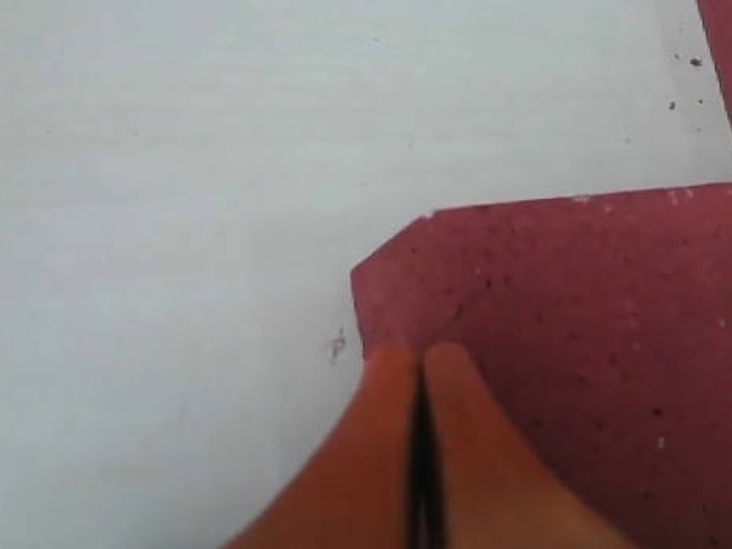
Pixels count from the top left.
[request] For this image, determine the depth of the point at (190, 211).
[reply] 17.5 cm.
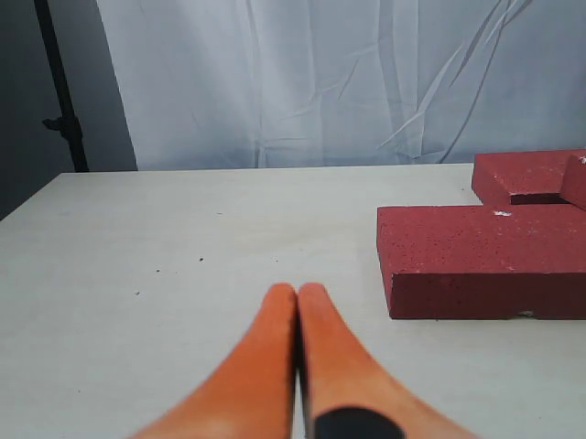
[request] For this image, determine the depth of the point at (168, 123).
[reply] 74.9 cm.
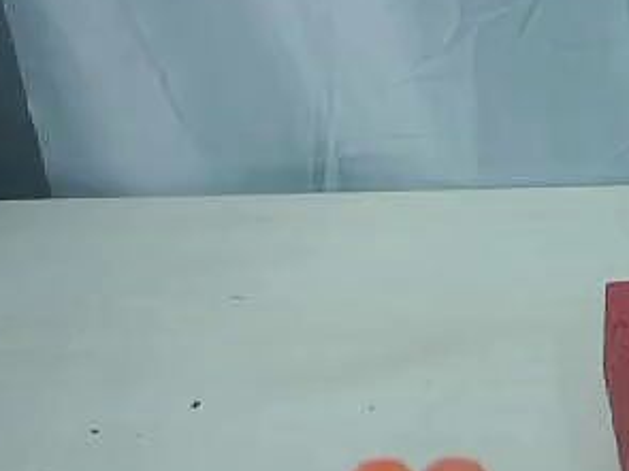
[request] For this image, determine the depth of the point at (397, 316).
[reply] 55.5 cm.
